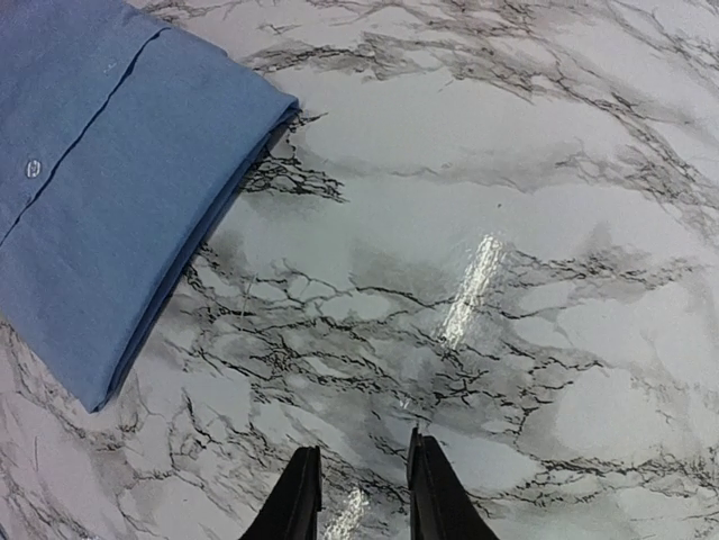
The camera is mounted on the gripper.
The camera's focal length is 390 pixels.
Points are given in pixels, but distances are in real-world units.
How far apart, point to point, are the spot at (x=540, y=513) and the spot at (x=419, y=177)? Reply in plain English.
The estimated distance from the spot at (x=419, y=177) to the spot at (x=540, y=513) is 17.5 cm.
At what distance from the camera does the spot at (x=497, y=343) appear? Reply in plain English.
In camera coordinates, the spot at (x=497, y=343) has a depth of 16.3 cm.
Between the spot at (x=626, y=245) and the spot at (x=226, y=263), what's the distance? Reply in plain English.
The vector from the spot at (x=626, y=245) to the spot at (x=226, y=263) has a length of 20.9 cm.
